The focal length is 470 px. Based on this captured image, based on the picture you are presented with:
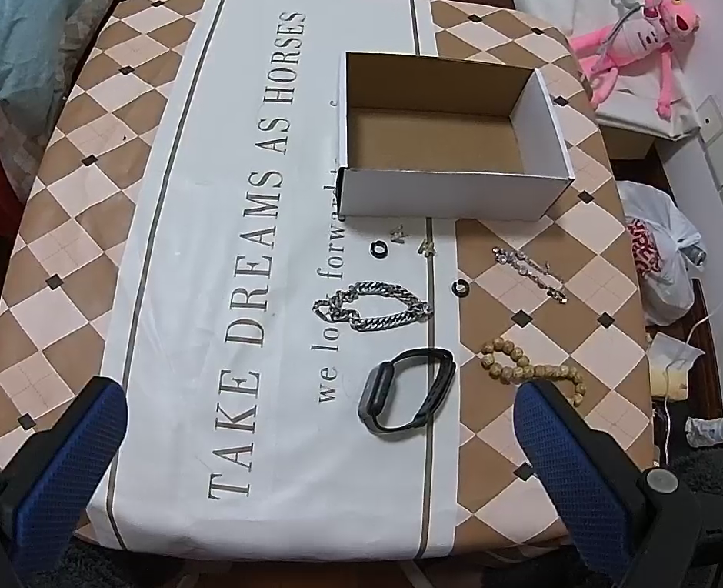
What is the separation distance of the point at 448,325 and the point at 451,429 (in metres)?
0.08

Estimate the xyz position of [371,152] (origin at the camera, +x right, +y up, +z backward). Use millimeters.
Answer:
(10, 124, -401)

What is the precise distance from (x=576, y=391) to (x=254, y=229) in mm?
291

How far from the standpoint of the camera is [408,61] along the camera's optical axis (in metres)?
0.36

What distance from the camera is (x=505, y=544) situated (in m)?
0.31

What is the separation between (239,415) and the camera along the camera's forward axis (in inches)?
12.67

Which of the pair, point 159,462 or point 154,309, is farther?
point 154,309

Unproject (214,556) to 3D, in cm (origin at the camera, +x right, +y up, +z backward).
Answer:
(-10.2, -19.8, -30.0)

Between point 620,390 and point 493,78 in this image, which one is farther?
point 493,78

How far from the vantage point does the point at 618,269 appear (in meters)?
0.39

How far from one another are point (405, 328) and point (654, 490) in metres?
0.29

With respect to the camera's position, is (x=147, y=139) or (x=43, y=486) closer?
(x=43, y=486)

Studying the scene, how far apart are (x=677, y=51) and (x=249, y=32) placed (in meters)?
0.89

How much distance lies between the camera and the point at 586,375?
35.7 cm

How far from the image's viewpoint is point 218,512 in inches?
11.69

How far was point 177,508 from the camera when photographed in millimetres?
293

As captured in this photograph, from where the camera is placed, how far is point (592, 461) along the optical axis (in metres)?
0.08
